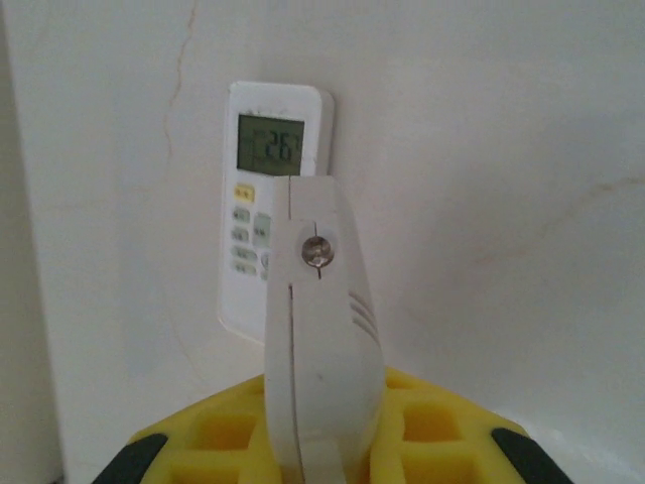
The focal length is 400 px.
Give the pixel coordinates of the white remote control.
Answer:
(270, 197)

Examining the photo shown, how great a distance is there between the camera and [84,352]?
0.350 meters

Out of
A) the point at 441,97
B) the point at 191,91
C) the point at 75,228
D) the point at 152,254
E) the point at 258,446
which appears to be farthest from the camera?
the point at 75,228

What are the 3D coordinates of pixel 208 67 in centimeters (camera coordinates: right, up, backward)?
(-6.2, 9.4, -21.3)

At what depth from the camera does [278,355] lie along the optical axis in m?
0.060

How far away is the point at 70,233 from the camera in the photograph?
0.322 metres

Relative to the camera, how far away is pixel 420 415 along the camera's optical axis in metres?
0.069

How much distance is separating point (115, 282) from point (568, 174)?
299 mm

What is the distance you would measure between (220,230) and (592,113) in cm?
18.5

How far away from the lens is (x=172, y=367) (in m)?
0.284

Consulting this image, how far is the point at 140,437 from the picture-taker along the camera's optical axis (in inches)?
2.44

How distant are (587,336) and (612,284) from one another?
0.022 m

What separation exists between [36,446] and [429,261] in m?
0.534

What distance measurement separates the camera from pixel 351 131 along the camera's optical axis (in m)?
0.178

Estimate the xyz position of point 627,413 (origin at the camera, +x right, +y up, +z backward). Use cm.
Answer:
(11.2, -6.3, -14.5)

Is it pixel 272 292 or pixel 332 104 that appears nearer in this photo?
pixel 272 292

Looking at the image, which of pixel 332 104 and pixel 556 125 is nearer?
pixel 556 125

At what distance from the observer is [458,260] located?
165 millimetres
